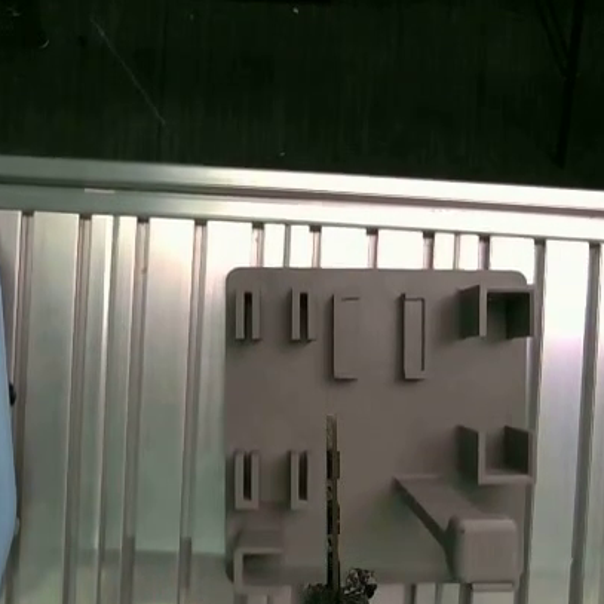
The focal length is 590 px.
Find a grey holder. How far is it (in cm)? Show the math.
Position in the image: (411, 355)
Edges: (380, 270), (380, 579)
Span in pixels = 579 - 270 = 309 px
True span ≈ 21.3 cm
Distance = focal length * true span / span in pixels = 590 * 21.3 / 309 = 40.7 cm
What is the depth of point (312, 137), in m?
1.201
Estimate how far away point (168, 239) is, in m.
0.401
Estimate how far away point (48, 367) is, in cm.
40.0
